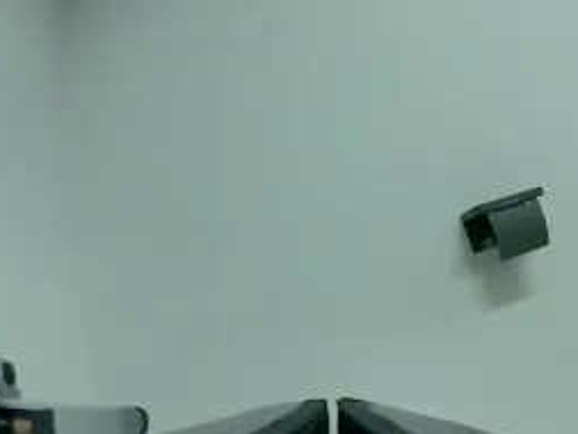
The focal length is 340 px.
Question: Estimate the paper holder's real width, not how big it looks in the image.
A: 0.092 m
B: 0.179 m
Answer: B

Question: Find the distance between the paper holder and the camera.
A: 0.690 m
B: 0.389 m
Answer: A

